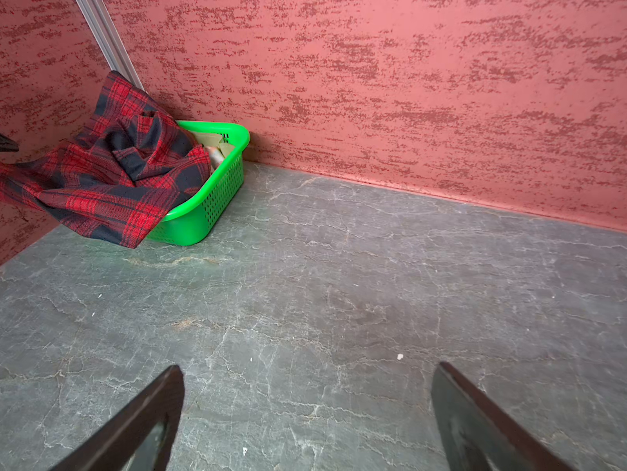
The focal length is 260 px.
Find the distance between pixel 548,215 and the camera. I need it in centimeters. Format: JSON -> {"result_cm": 44.7}
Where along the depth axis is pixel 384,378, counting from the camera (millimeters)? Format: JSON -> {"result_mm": 290}
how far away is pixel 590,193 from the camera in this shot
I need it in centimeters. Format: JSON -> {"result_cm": 39.9}
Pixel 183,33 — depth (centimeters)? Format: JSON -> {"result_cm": 48.9}
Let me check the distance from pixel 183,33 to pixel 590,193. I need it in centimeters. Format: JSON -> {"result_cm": 72.7}
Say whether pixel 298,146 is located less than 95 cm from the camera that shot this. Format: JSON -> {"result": true}
